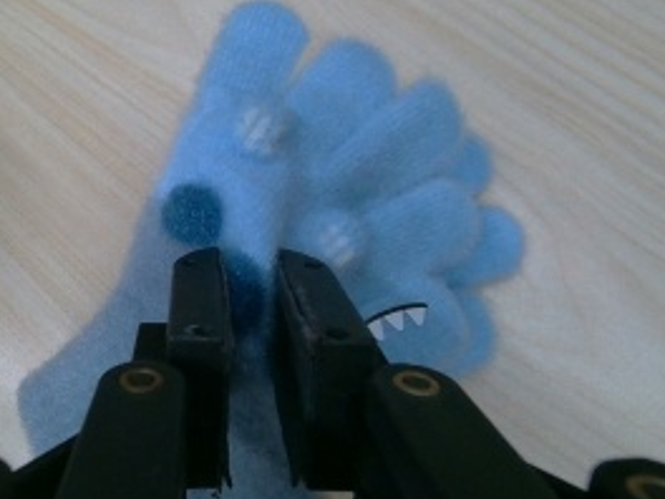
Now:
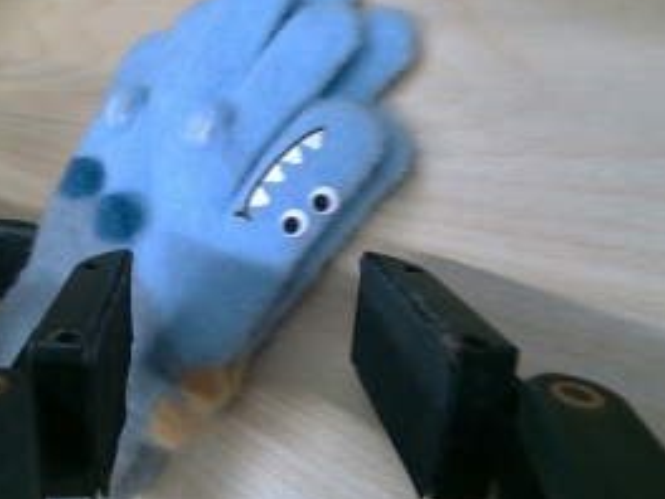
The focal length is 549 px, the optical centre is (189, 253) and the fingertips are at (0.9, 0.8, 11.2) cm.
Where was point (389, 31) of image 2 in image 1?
[500, 232]
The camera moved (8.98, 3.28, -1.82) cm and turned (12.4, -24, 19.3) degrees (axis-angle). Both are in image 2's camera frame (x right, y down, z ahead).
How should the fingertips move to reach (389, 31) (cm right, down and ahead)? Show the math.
Match in image 1: (500, 232)
Lens distortion: small
With the camera's turn undone = (500, 232) rotated by (-12.4, 24, -19.3) degrees = (903, 171)
Shift in x = 903 − 389 = 514 px
Pixels from centre = 903 − 189 = 714 px
Depth = (focal length × move right − pixels from centre × move ahead) / shift = (549 × 8.98 − 714 × (-1.82)) / 514 = (4930.02 − (-1299.48)) / 514 = 6229.5 / 514 = 12.1 cm
Right of the camera = (x − centre x) × depth / focal length = (389 − 189) × 12.1 / 549 = 4.4 cm
Down from the camera = (y − centre y) × depth / focal length = (31 − 253) × 12.1 / 549 = -4.9 cm
From the fingertips = (right, down, depth) − fingertips = (4.4, -4.9, 12.1) − (0.9, 0.8, 11.2) = (3.5, -5.7, 0.9) cm
Between the fingers? no
